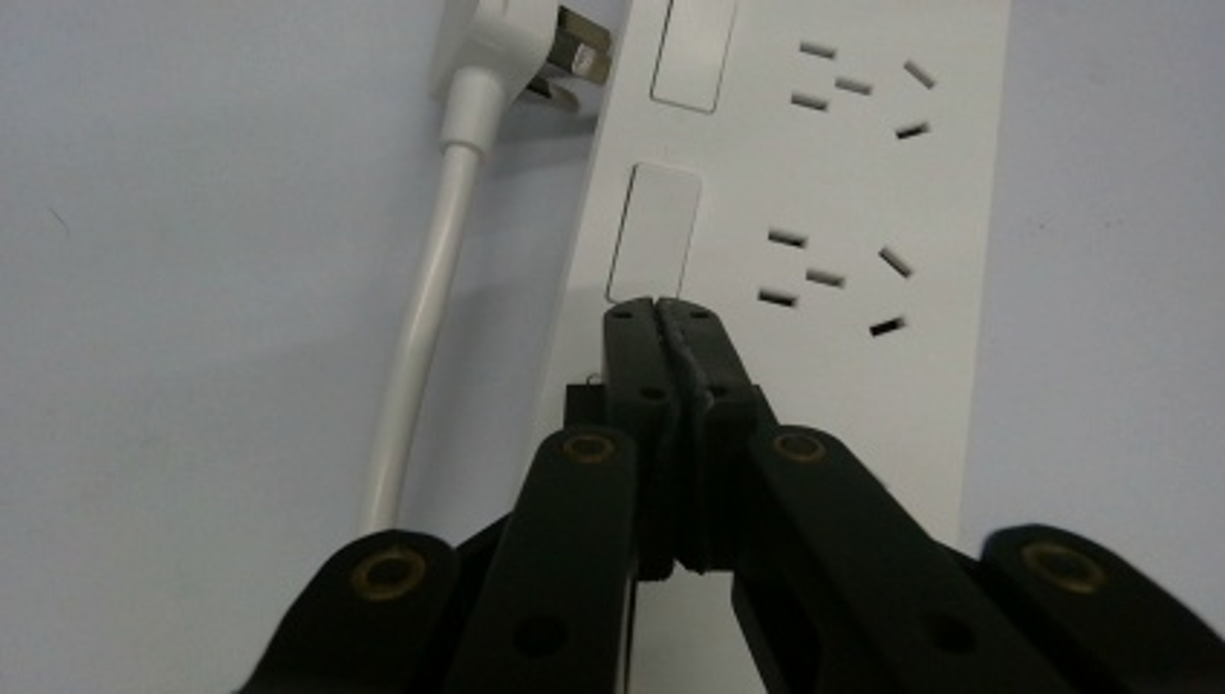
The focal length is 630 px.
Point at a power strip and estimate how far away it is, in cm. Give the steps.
Location: (790, 203)
Edges: (578, 228), (980, 272)
Size in the image = √((980 - 578)² + (272 - 228)²) = 404 px
Real size ≈ 8.4 cm
Depth = focal length · real size / size in the image = 630 · 8.4 / 404 = 13.1 cm
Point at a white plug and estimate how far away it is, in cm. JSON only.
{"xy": [504, 36], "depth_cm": 12.0}
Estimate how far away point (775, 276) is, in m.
0.13
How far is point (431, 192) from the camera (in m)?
0.15
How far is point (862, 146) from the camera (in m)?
0.13
